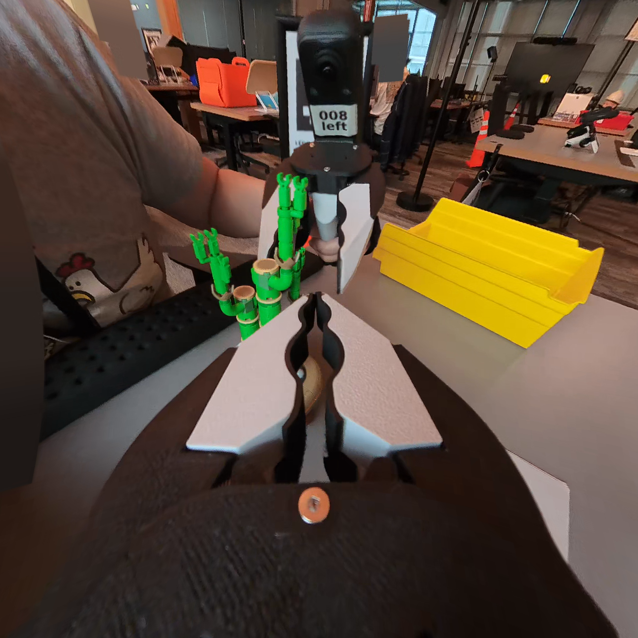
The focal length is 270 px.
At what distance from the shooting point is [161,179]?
0.36m

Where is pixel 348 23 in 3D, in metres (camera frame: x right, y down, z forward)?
(0.019, -0.187, 0.169)

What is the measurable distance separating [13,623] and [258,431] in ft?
0.89

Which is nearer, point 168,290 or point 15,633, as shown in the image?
point 15,633

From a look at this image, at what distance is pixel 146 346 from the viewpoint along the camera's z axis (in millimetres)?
323

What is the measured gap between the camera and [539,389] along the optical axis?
344 mm

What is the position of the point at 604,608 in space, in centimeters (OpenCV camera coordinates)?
(21.3, 21.7, 20.0)

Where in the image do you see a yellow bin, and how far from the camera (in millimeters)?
(483, 272), 378 millimeters

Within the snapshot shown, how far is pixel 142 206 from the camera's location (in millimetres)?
363

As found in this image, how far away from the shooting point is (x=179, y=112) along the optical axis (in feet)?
11.43

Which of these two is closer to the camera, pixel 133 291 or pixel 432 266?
pixel 133 291

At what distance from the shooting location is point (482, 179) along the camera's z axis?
132.7cm

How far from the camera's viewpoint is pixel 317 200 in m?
0.25

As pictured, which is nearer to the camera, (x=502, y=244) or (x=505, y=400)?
(x=505, y=400)

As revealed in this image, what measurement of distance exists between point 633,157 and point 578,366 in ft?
5.62

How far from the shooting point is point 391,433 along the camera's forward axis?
0.07 metres

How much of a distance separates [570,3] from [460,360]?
27.496 feet

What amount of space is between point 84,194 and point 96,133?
2.55 inches
